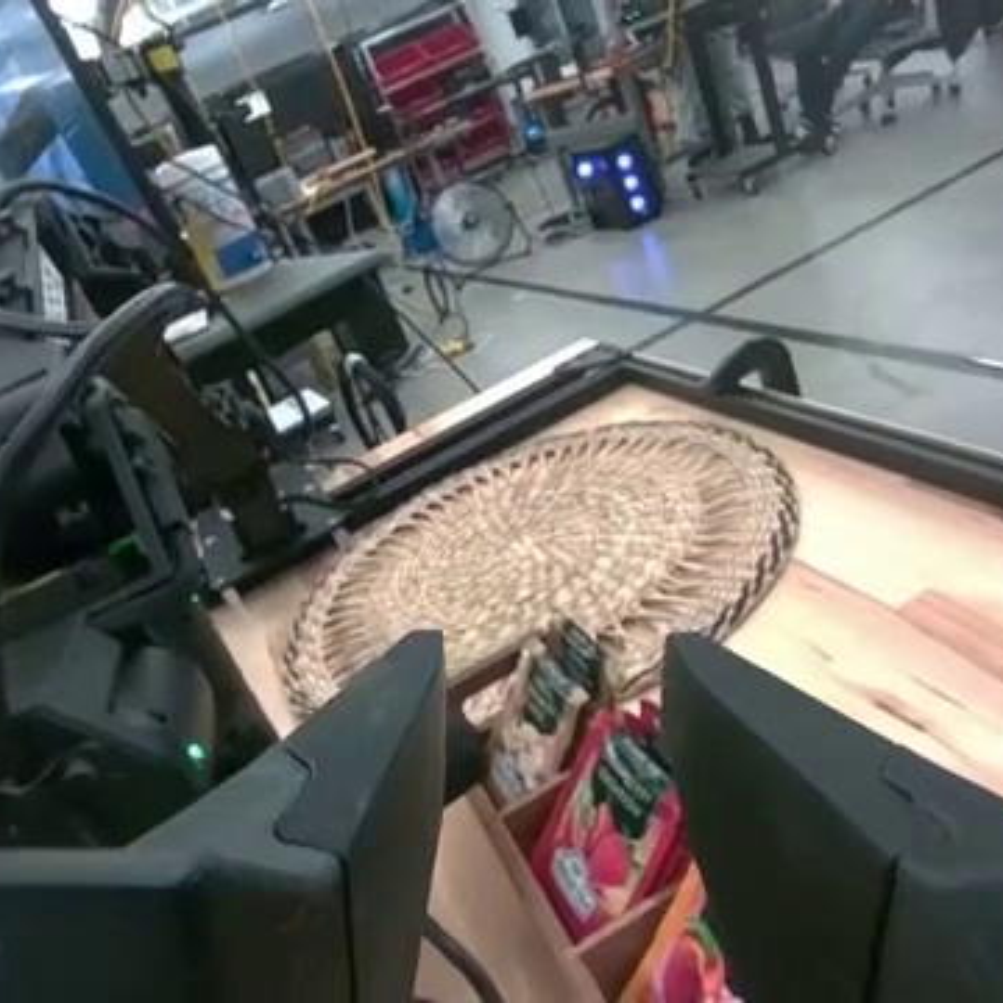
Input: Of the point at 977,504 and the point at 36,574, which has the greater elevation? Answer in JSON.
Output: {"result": "point at 36,574"}
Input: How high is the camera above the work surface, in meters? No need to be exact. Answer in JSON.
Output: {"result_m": 0.32}
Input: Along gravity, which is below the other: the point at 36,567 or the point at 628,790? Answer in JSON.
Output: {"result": "point at 628,790"}
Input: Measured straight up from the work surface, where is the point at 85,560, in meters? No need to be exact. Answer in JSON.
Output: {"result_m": 0.23}
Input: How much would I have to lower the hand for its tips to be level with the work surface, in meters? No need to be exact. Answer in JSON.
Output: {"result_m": 0.25}
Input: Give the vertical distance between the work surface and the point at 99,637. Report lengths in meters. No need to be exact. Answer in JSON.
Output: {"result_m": 0.22}
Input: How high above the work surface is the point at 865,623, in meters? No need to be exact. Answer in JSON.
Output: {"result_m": 0.00}
